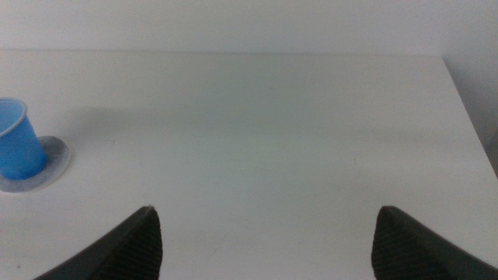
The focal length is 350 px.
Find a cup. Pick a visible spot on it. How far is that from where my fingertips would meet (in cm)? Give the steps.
Where the fingertips would meet: at (265, 236), depth ~ 11.9 cm
Cup: at (23, 156), depth ~ 39.4 cm
Forward = object depth - fingertip depth = 39.4 - 11.9 = 27.5 cm
Right of the fingertips ~ -25.3 cm
Down from the fingertips ~ -1.5 cm
Total distance = sqrt(forward**2 + right**2 + down**2) = sqrt(27.5**2 + (-25.3)**2 + (-1.5)**2) = 37.4 cm
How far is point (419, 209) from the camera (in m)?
0.365
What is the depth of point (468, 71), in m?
0.583
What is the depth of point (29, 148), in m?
0.397
